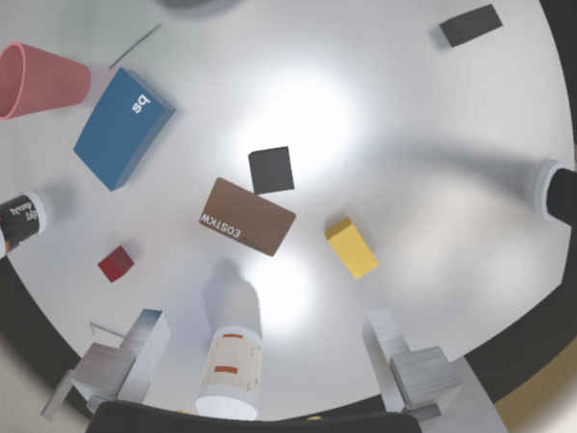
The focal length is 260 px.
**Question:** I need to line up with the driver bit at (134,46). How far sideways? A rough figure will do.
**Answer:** 14 cm to the left

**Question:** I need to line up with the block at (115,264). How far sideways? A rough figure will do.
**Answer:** 18 cm to the left

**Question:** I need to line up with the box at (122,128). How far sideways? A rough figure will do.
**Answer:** 14 cm to the left

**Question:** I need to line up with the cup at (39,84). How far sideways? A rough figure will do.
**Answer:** 19 cm to the left

